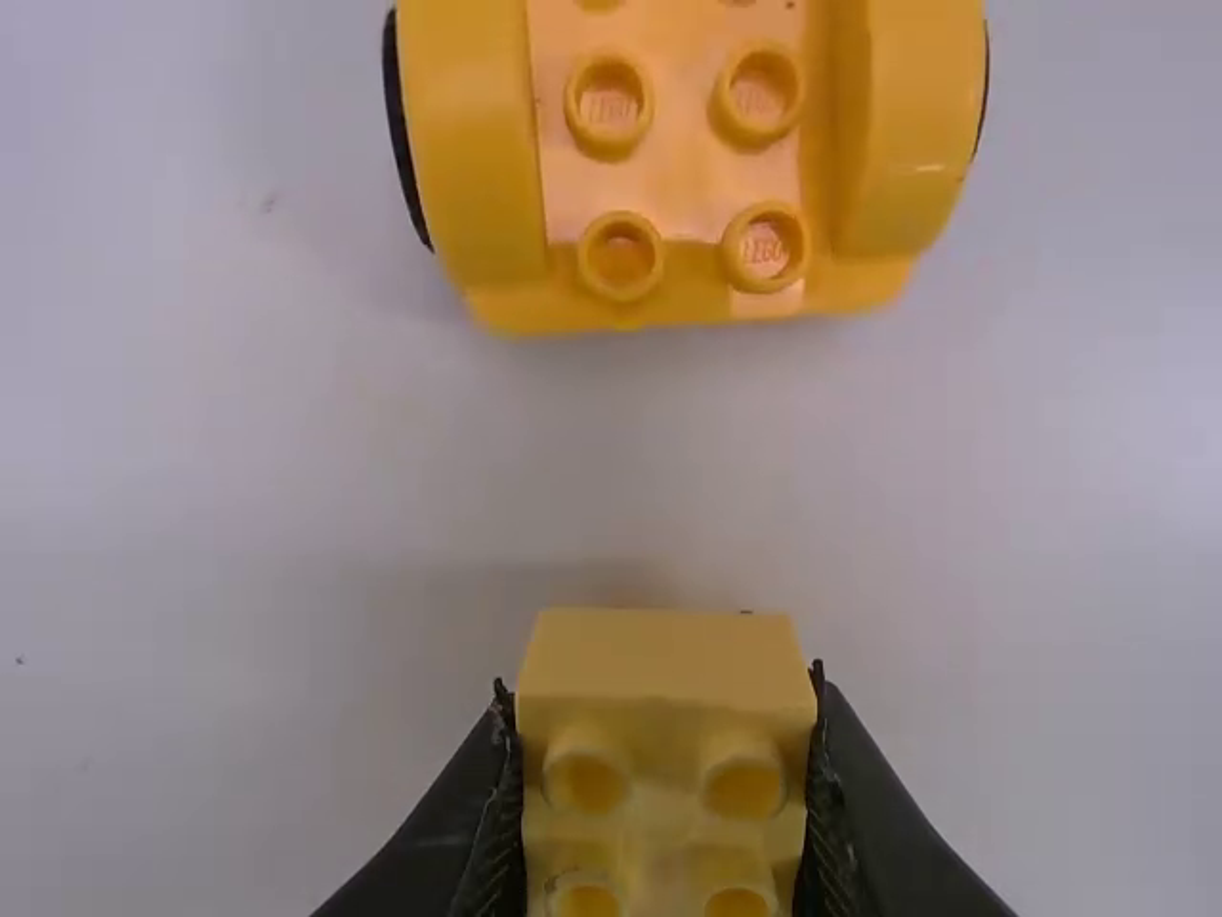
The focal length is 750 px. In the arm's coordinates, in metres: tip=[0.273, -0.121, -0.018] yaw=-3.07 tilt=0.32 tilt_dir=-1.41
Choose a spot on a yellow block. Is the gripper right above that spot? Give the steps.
Yellow block: pixel (667, 660)
Spot straight below the gripper: (631, 736)
Offset right in the picture ≈ 0.005 m
Offset up in the picture ≈ 0.013 m
Picture right, in the arm's axes = (cos(yaw), sin(yaw)) = (cos(-3.07), sin(-3.07)) = (-0.997, -0.072)
Picture up, in the arm's axes = (-sin(yaw), cos(yaw)) = (0.072, -0.997)
Move = offset right × picture right + offset up × picture up = 0.005 × (-0.997, -0.072) + 0.013 × (0.072, -0.997) = (-0.004, -0.013) m
Goal = tip + move = (0.273, -0.121) + (-0.004, -0.013) = (0.269, -0.134) m
Length of the move = √((-0.004)² + (-0.013)²) = 0.014 m
Lined up (within 0.02 m)? 0.014 < 0.02, so yes
